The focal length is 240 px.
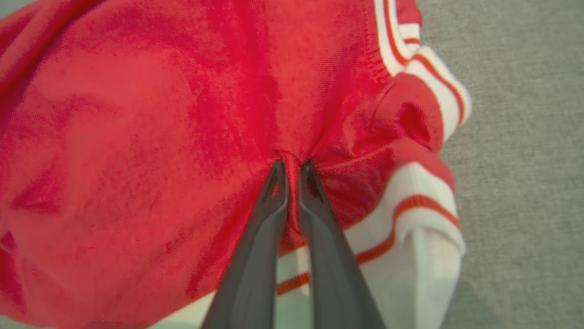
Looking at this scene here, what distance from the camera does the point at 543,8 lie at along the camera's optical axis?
0.111 m

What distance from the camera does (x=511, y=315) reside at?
0.088m

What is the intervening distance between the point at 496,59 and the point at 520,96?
2.1 cm

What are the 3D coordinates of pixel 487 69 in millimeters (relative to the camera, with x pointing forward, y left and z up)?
(107, -90, 44)

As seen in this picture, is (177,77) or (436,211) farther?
(177,77)

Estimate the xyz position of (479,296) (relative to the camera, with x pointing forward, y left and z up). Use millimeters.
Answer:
(90, -71, -50)

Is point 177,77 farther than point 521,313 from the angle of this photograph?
Yes

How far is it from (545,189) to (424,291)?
0.261ft

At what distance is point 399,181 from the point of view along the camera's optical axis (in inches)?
2.97

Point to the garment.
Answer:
(143,133)

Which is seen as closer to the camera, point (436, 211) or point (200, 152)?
point (436, 211)

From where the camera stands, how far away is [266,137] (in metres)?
0.108

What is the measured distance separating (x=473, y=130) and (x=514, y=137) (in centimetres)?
1.6

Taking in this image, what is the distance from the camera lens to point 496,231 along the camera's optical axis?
0.094 m

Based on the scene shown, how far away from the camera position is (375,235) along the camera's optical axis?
0.080 metres

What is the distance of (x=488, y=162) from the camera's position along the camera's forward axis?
0.099m

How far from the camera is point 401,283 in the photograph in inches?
2.60

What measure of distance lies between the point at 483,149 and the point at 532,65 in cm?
4.9
